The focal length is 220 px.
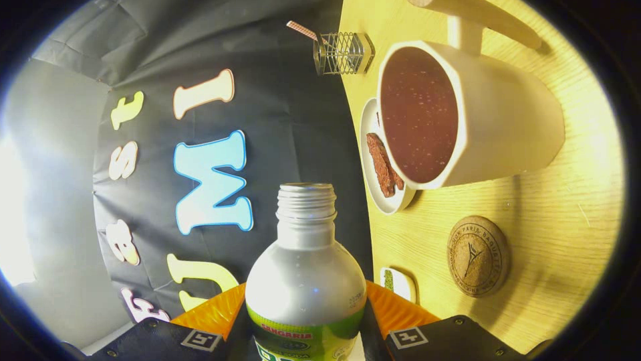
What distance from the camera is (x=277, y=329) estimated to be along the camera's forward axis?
0.078m

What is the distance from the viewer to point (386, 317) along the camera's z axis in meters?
0.083

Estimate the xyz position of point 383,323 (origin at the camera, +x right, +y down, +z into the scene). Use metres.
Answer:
(0.031, 0.075, 0.078)

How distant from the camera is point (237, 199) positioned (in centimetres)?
61.4

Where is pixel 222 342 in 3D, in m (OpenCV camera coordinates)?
(-0.038, 0.074, 0.057)

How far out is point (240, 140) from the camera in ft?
2.094

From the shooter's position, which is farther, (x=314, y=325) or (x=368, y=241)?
(x=368, y=241)

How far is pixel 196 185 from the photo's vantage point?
625 millimetres

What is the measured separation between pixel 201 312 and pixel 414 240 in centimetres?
27.3

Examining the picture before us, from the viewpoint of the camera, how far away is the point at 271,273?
0.291 ft

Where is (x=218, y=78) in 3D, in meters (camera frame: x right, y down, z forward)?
(-0.371, -0.447, 0.672)

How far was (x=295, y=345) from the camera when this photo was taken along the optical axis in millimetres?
77

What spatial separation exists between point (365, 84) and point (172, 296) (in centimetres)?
100.9

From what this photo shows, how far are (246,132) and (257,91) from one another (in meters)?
0.176

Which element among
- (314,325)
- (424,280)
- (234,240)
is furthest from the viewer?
(234,240)

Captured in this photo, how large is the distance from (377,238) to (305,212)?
1.310 ft

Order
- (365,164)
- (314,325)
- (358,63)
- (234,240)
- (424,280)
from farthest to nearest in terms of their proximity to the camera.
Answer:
(234,240) > (365,164) > (358,63) > (424,280) > (314,325)

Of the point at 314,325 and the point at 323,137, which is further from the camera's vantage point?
the point at 323,137

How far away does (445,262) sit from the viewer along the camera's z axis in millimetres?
195

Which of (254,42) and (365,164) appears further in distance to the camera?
(254,42)

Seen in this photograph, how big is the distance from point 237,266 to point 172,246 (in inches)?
10.30

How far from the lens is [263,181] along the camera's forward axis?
0.623m

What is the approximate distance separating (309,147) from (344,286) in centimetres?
57.2
